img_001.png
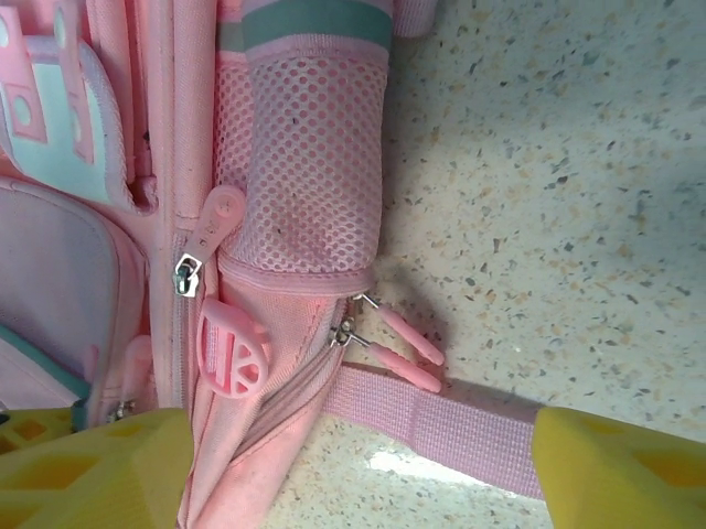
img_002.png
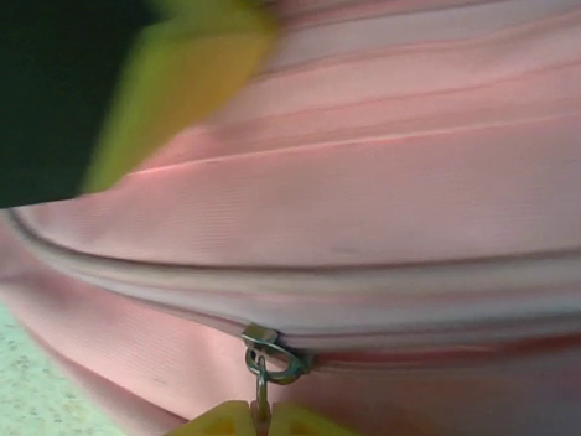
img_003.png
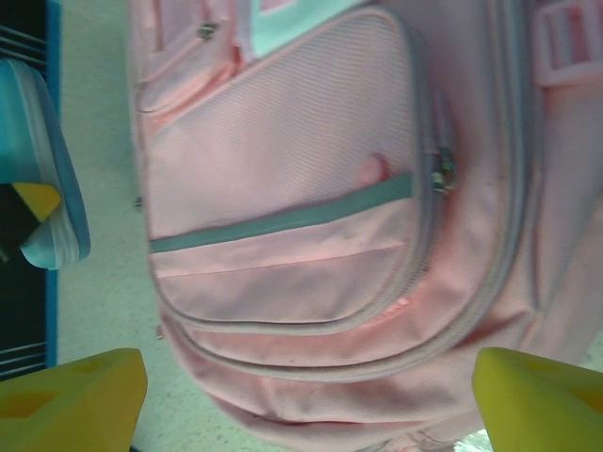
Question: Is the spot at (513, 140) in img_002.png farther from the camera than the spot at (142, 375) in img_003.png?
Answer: no

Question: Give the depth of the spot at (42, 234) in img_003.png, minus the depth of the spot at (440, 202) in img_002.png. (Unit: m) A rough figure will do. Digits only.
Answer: 0.22

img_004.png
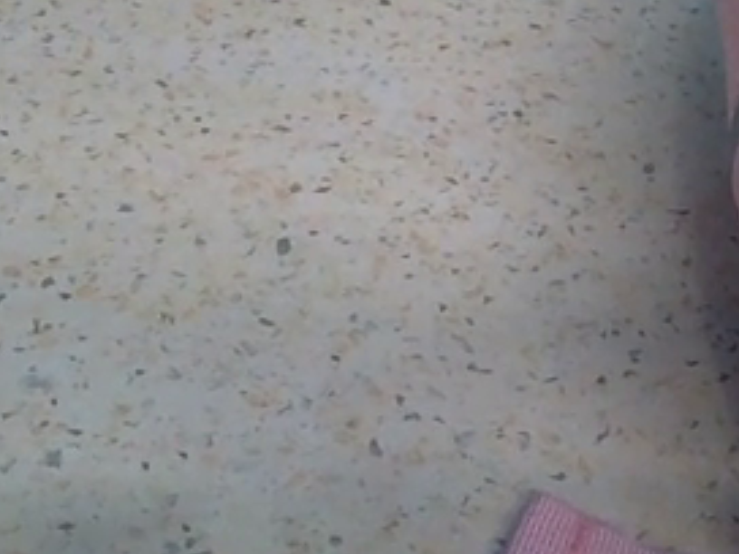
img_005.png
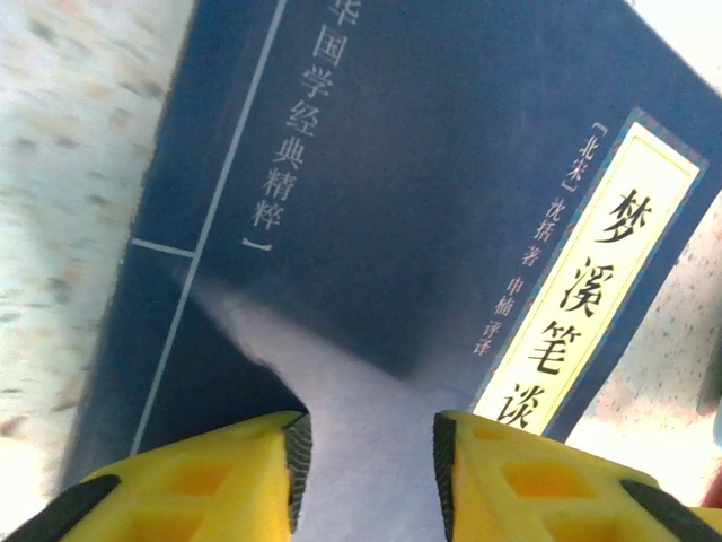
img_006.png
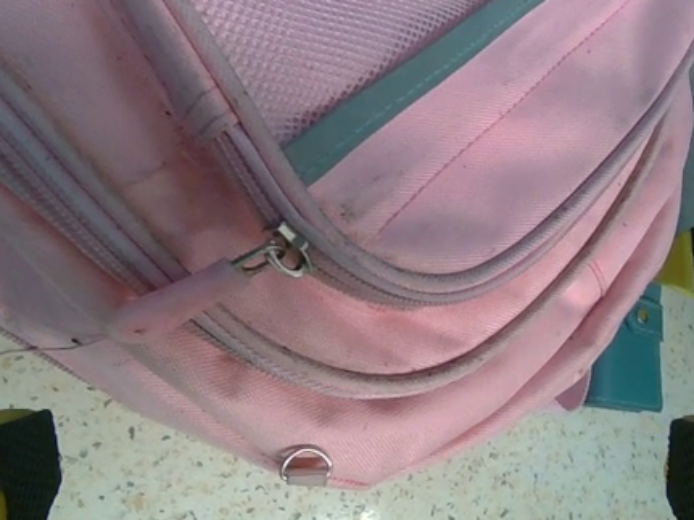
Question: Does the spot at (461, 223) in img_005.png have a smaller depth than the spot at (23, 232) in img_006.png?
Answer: yes

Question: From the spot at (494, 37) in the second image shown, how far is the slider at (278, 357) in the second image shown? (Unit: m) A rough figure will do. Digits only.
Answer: 0.06

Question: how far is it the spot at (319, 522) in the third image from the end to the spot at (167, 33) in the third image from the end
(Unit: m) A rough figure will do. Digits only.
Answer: 0.16

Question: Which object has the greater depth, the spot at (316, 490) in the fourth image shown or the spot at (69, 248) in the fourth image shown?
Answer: spot at (69, 248) in the fourth image shown

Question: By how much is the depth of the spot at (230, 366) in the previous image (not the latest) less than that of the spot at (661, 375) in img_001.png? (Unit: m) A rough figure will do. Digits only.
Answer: 0.04

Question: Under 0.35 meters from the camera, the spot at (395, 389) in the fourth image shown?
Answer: yes

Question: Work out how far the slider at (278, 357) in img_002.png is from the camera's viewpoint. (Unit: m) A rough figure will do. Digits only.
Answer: 0.09

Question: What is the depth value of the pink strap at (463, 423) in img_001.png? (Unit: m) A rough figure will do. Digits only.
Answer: 0.16

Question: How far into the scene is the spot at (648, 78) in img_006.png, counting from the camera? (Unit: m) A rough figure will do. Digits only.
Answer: 0.21

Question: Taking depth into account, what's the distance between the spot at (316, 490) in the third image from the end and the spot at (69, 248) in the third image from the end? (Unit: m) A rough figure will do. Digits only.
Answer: 0.08

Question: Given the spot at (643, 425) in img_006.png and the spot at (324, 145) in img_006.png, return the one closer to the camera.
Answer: spot at (324, 145) in img_006.png

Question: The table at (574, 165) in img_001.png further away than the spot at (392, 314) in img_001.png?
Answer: no

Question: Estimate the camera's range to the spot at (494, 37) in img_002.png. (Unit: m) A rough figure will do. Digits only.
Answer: 0.07

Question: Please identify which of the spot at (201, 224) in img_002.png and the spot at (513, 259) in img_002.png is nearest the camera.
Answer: spot at (513, 259) in img_002.png

